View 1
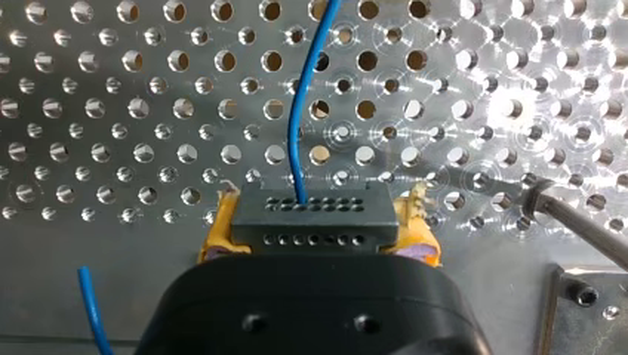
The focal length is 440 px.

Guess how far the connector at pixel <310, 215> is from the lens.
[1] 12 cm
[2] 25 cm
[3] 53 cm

1

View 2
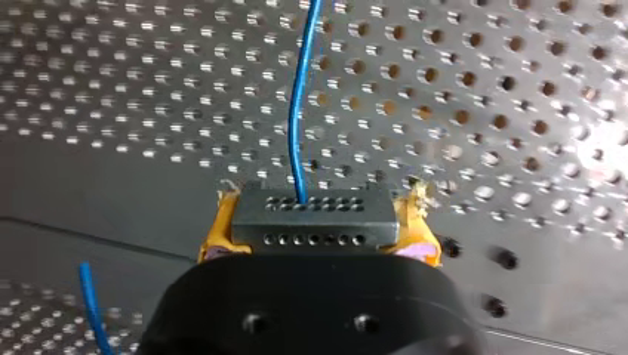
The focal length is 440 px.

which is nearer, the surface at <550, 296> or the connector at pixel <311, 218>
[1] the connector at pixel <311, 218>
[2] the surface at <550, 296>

1

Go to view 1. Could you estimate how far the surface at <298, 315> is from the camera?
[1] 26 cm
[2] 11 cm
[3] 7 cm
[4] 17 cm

3

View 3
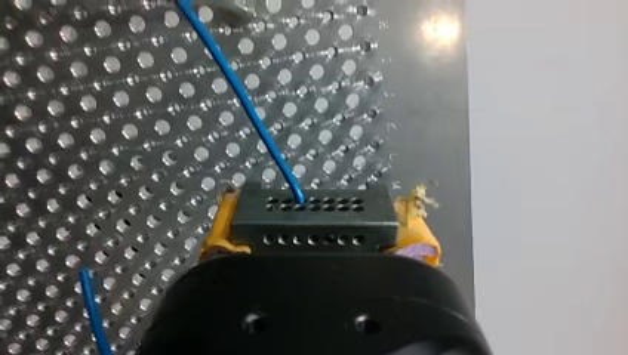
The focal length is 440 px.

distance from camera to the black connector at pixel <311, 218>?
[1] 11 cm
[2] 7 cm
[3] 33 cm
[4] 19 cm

1

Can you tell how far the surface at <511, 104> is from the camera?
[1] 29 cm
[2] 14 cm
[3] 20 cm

1

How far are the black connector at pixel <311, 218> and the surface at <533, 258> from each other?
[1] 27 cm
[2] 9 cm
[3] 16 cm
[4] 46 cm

1

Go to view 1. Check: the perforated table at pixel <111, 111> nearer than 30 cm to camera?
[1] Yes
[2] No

1

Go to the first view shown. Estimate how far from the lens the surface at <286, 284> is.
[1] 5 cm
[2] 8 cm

2

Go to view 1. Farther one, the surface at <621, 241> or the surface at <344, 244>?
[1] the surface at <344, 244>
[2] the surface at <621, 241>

2

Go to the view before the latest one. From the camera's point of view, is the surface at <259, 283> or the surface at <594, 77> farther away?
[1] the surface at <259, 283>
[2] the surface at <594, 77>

2

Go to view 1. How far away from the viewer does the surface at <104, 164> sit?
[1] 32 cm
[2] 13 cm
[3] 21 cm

3

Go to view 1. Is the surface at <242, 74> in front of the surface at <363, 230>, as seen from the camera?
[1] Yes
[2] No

2

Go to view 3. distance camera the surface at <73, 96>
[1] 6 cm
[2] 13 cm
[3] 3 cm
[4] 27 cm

4

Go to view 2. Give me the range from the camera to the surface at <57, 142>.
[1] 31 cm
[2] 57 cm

1

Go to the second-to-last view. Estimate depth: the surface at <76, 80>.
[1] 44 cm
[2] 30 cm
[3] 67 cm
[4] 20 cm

2

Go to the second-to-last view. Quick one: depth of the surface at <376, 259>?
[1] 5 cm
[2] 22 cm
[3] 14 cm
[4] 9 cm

4

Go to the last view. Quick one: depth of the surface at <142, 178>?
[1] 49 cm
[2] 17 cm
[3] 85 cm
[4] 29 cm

4

